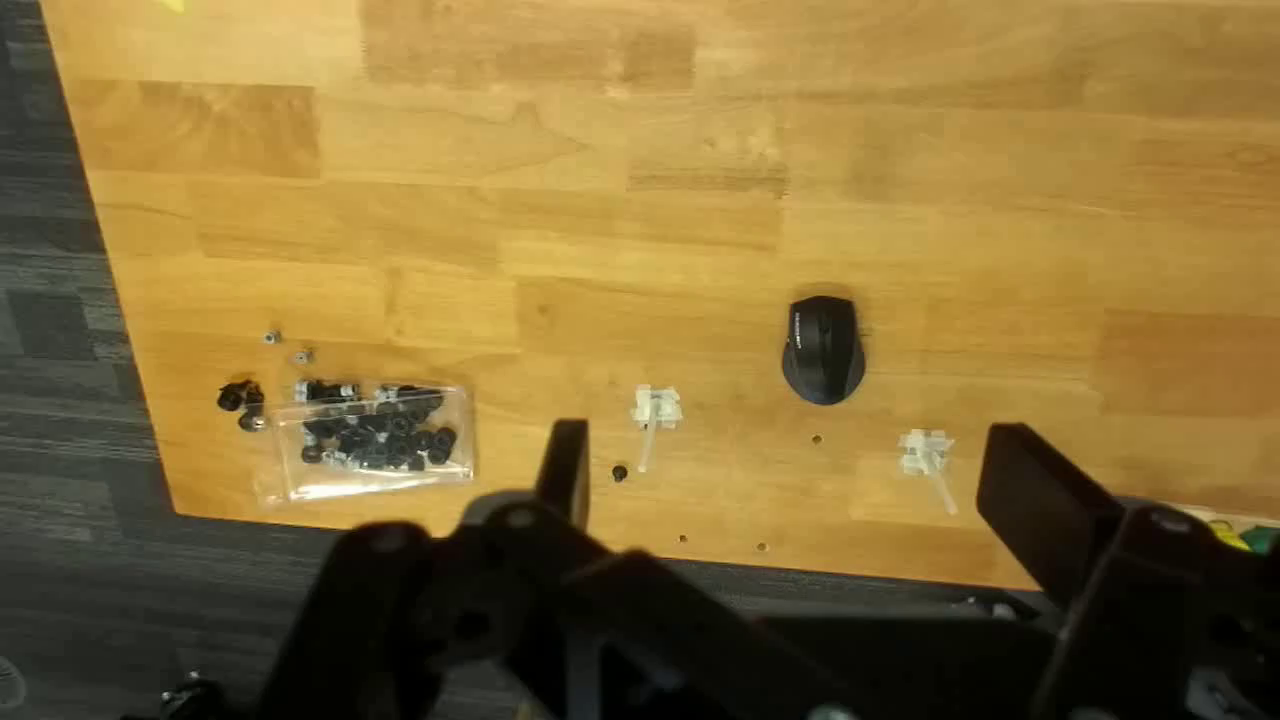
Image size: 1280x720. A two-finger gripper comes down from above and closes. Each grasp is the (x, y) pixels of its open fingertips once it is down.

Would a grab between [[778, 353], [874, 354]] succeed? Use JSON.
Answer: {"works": true}

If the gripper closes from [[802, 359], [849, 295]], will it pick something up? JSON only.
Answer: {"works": false, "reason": "finger_hits_object"}

